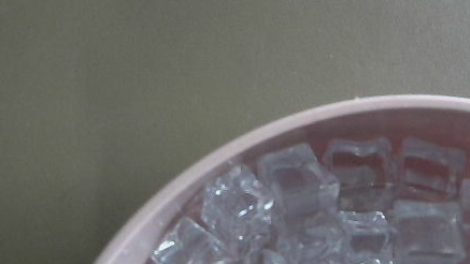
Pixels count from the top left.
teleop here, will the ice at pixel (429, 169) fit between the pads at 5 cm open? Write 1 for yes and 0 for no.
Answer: 1
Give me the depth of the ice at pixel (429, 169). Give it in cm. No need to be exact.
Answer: 18 cm.
